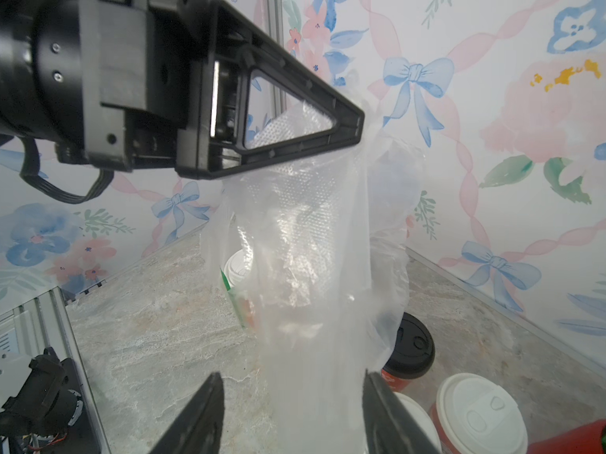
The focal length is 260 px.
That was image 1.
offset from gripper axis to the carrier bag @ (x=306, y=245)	Right by 0.1 in; up by 0.8 in.
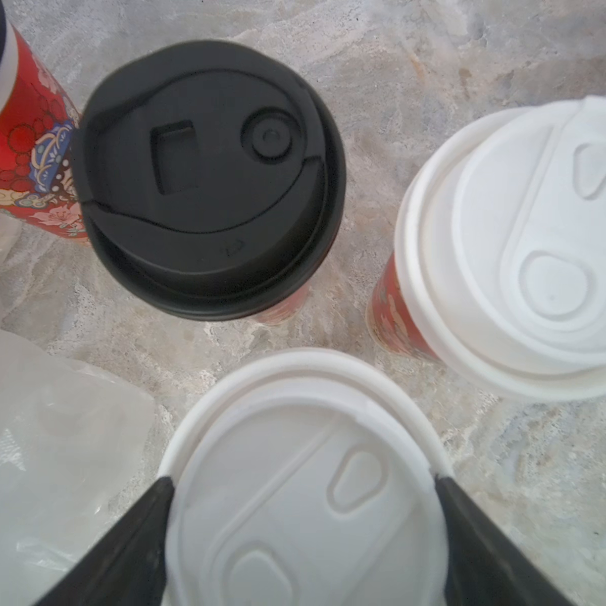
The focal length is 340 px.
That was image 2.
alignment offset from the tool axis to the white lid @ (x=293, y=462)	Left by 0.2 in; up by 0.6 in.
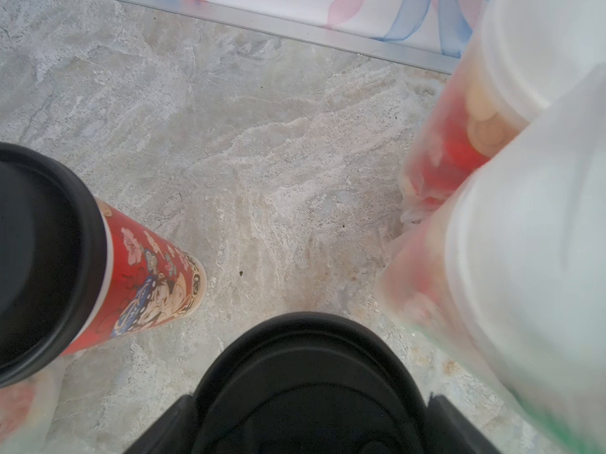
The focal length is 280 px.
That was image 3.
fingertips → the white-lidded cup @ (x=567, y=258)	3.3 in.
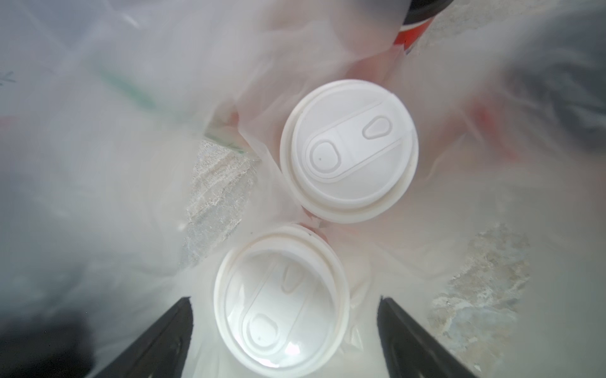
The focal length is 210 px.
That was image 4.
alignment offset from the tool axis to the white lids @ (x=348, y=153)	Right by 1.5 in; up by 1.8 in.
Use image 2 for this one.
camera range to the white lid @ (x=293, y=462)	3.4 in.
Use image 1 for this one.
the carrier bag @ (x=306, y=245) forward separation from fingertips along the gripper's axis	2.5 in.
